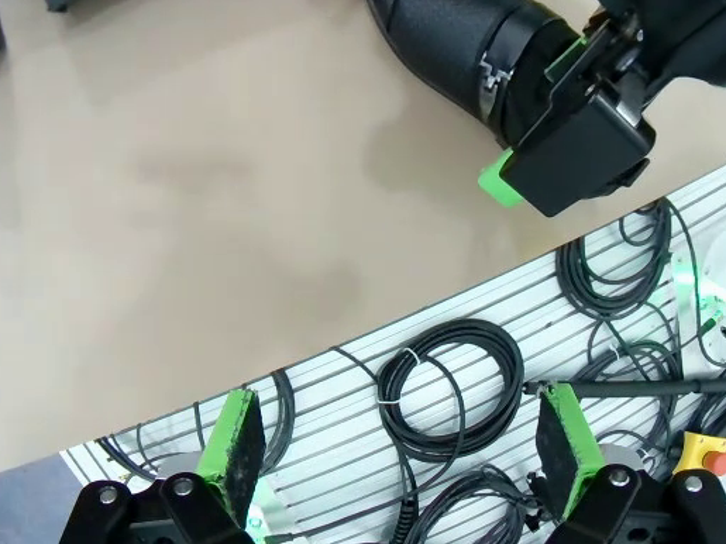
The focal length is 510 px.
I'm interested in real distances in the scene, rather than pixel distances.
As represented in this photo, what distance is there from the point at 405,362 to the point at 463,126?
0.911 ft

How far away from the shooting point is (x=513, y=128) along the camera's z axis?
30.4cm

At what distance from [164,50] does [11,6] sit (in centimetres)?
14.4

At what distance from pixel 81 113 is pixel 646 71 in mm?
356

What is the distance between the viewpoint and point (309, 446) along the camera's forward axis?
1.891 ft

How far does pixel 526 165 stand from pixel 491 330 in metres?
0.403

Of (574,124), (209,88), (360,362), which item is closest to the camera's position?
(574,124)

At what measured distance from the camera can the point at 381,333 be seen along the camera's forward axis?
1.823ft

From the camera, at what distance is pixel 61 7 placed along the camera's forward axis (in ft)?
0.872

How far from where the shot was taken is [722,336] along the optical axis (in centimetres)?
59.6

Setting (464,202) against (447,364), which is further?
(447,364)

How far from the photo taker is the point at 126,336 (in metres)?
0.370

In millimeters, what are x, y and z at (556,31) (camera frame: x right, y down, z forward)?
(117, -147, 273)

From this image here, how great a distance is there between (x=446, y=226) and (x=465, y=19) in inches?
6.27

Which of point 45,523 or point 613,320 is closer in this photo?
point 613,320

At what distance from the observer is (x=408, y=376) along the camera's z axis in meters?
0.565

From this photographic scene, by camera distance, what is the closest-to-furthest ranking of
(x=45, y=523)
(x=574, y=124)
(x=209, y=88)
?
1. (x=574, y=124)
2. (x=209, y=88)
3. (x=45, y=523)

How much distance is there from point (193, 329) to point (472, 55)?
0.280 metres

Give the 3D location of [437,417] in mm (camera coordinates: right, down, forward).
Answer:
(89, 176, 593)

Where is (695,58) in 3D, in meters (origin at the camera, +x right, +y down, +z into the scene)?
(0.114, -0.073, 0.138)

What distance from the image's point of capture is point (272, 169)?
0.357 meters

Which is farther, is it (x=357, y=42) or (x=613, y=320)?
(x=613, y=320)

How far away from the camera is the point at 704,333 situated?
587mm
